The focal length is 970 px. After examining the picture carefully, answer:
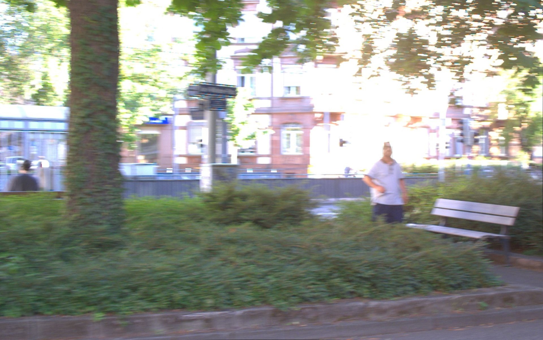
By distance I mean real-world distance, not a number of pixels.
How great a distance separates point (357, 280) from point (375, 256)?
0.51 metres

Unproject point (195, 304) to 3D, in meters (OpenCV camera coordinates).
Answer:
(-0.66, 1.20, 8.54)

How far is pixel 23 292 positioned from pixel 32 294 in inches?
5.1

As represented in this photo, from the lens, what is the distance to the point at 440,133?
68.7 meters

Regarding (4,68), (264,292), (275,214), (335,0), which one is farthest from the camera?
(4,68)

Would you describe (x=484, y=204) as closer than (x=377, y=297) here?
No

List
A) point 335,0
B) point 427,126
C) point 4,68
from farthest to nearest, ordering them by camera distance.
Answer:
point 427,126 > point 4,68 > point 335,0

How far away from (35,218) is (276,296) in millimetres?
3773

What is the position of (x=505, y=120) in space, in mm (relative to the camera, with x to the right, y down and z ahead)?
(17961, -3455, 73737)

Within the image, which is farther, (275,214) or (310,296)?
(275,214)

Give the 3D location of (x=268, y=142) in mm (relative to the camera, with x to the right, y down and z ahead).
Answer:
(-102, -1586, 63902)

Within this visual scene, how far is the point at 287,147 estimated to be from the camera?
208 ft

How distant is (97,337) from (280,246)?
2.52 m

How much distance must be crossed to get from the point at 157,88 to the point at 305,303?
39249 millimetres

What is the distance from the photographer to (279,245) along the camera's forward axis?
10.1m

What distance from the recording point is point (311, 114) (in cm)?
6262

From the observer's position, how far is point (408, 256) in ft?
32.7

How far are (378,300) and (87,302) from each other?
2737 mm

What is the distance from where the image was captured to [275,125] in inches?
2512

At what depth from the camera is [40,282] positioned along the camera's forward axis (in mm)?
8390

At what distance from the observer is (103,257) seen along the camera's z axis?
8820 mm

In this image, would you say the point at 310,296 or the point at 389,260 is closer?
the point at 310,296

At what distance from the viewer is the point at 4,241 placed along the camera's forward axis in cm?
990
